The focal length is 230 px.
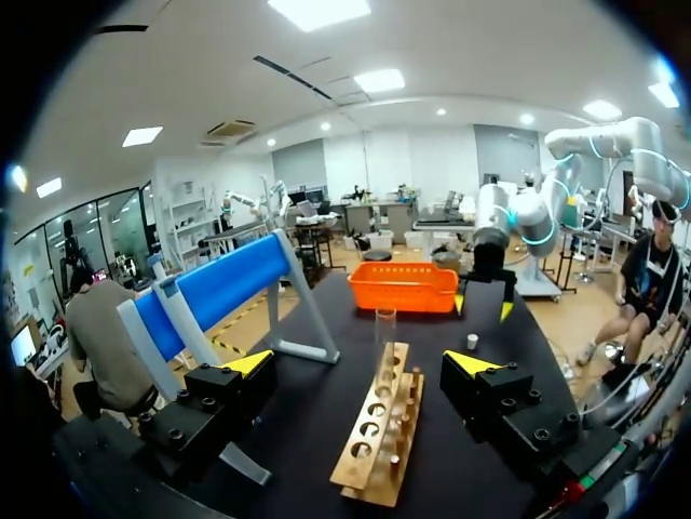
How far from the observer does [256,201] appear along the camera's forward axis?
262.6cm

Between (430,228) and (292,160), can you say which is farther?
(292,160)

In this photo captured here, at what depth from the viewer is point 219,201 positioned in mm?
4343

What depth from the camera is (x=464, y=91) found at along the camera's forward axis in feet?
8.06

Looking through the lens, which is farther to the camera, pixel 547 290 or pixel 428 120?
pixel 428 120

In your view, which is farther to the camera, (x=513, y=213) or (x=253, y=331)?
(x=253, y=331)

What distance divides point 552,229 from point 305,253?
281.5 cm

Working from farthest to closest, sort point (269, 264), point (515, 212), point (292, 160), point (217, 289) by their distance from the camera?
point (292, 160)
point (515, 212)
point (269, 264)
point (217, 289)

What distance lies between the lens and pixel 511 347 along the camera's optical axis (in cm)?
39.6

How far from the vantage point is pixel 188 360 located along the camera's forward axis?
147.2cm

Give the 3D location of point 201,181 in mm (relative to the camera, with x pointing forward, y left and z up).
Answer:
(3810, 3329, 1916)

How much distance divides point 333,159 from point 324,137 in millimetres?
649

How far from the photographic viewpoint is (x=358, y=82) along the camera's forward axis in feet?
7.47

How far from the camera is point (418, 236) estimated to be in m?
3.59

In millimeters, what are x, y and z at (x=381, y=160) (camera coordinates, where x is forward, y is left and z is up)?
(4750, -558, 2485)

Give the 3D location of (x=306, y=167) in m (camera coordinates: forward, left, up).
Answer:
(5.580, 1.355, 2.760)

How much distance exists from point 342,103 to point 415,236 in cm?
259.7

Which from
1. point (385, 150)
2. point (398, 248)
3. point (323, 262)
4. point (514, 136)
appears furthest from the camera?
point (385, 150)

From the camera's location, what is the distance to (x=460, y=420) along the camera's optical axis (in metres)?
0.27

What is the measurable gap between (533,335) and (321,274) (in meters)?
2.76

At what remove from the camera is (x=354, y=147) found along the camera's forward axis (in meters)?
5.04

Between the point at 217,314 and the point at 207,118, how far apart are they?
373.1 centimetres

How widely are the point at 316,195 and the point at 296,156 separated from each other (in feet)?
4.29
